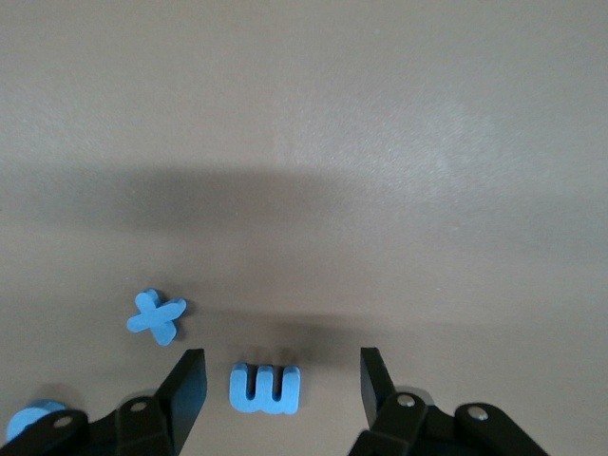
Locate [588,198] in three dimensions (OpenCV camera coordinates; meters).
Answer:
(0.142, -0.016, 0.183)

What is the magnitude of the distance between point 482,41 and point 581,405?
0.199 meters

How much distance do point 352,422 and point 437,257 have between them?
101 millimetres

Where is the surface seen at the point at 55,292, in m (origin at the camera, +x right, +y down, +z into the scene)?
(-0.133, 0.033, 0.193)

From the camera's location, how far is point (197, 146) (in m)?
0.182

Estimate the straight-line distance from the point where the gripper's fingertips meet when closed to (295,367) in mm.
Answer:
34

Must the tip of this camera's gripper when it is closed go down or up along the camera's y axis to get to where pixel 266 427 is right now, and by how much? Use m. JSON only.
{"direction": "down", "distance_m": 0.050}

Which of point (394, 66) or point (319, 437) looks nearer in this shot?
point (394, 66)

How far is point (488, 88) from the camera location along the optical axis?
0.177 meters

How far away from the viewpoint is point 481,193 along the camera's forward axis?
0.184 meters

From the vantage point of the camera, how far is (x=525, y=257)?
0.188 m

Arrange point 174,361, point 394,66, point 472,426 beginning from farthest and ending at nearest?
point 174,361, point 394,66, point 472,426

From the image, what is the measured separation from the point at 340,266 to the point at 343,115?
7.6 centimetres

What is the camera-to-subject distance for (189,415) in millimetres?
134

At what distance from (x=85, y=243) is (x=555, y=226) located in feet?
0.793

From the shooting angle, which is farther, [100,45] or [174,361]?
[174,361]

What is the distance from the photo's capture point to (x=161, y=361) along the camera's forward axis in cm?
19.7

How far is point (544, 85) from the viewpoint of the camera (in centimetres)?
17.6

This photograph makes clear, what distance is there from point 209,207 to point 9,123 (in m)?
0.107

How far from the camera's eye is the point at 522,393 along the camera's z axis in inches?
7.80

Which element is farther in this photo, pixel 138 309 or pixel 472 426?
pixel 138 309

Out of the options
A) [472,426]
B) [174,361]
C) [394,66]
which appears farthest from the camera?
[174,361]

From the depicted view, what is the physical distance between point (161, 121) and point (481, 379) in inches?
8.44

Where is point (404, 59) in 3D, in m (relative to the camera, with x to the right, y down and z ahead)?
(0.047, -0.082, 0.176)

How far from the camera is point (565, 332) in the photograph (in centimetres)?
19.3

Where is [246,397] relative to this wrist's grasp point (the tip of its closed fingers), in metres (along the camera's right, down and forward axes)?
(-0.020, 0.027, 0.025)

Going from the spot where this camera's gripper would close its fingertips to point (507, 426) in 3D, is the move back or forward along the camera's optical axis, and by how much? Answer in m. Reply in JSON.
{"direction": "back", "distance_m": 0.067}
